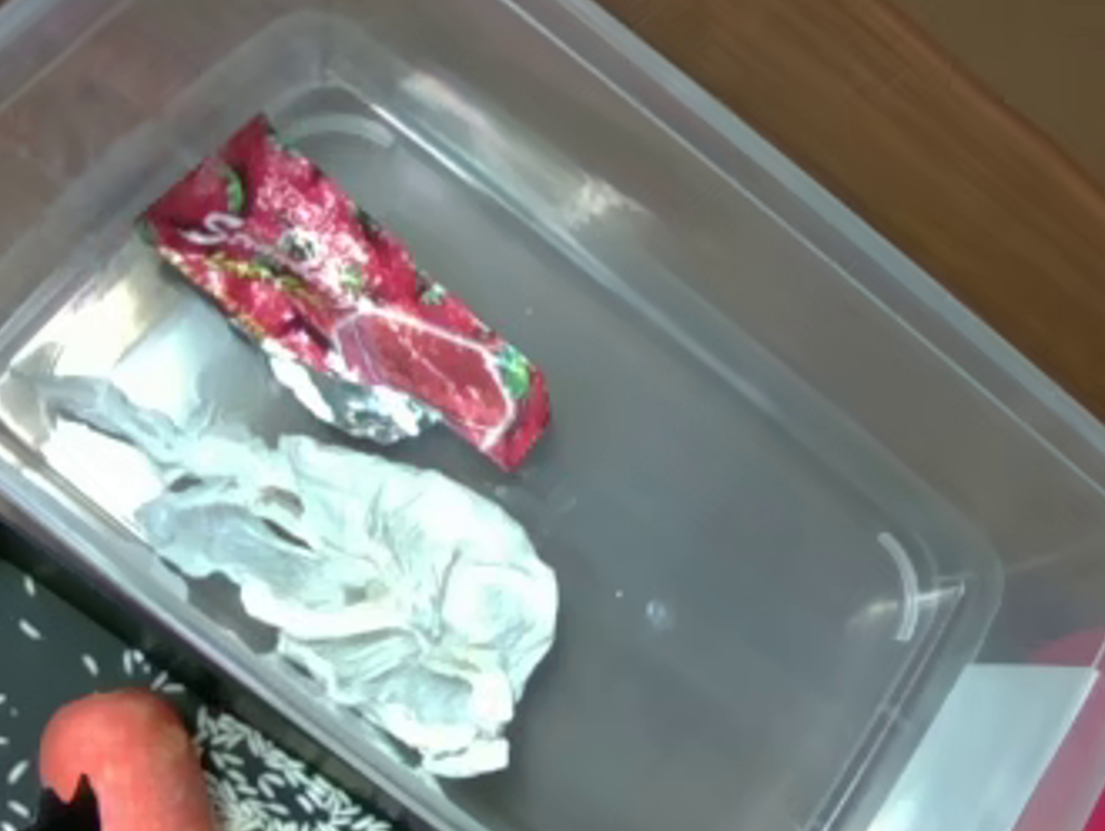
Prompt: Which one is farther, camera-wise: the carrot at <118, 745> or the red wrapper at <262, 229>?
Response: The red wrapper is more distant.

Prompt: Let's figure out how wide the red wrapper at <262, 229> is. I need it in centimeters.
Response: Close to 4.8 centimeters.

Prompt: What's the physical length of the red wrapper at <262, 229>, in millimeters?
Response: Somewhere around 137 millimeters.

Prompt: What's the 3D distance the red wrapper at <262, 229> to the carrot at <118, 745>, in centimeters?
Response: I get 16.3 centimeters.

